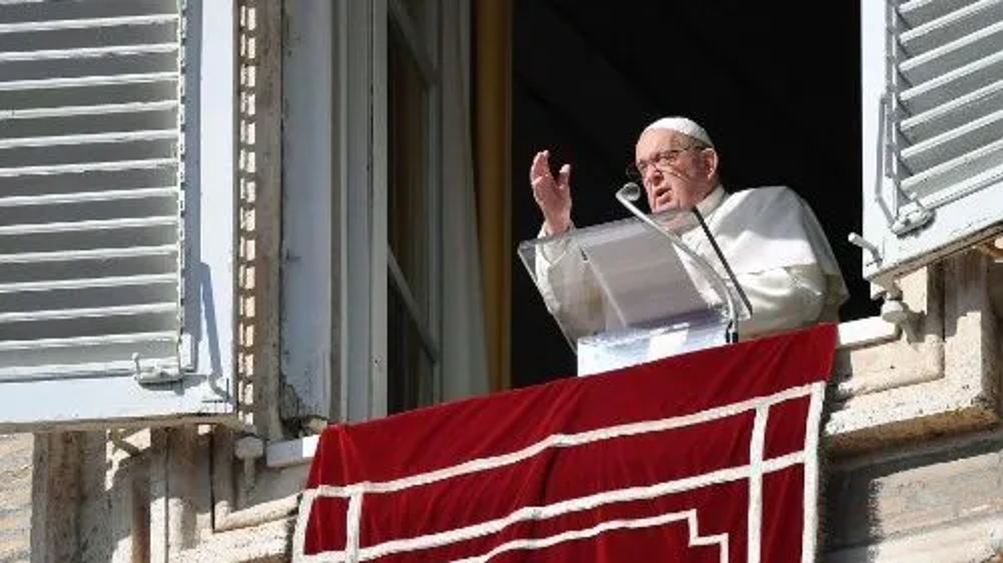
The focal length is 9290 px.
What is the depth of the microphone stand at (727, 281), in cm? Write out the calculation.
Opposite edges: (620, 187), (737, 338)
Physical size ≈ 37.6 cm
Apparent size = √((737 - 620)² + (338 - 187)²) = 191 px
Distance from the camera = focal length · physical size / apparent size = 9290 · 37.6 / 191 = 1828.8 cm
